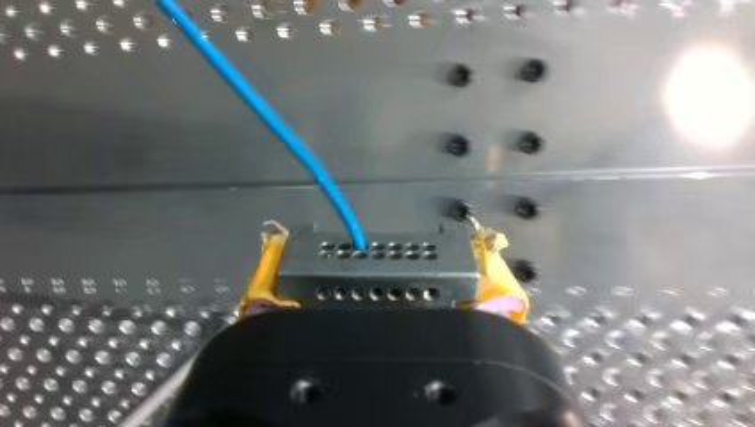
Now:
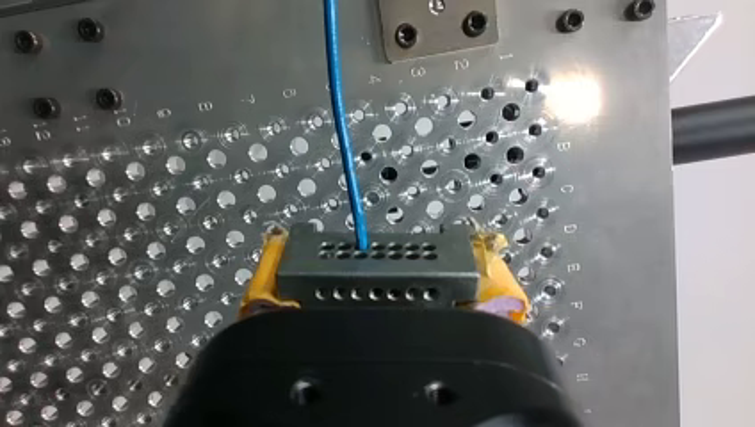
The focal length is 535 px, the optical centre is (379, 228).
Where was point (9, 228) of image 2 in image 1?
hidden
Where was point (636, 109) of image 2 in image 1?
out of view
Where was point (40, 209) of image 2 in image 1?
hidden
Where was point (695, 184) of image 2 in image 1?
out of view
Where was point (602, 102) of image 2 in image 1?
out of view
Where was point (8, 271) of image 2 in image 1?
hidden
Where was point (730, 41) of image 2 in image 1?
out of view
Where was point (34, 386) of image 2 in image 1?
out of view
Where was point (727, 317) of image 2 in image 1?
out of view
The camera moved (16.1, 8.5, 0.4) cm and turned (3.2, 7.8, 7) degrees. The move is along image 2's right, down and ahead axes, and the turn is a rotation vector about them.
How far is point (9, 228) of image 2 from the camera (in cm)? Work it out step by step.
In image 1: hidden, so can't triangulate
Estimated depth: about 27.3 cm
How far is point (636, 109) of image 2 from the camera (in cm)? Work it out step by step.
In image 1: out of view, so can't triangulate
Estimated depth: about 26.6 cm
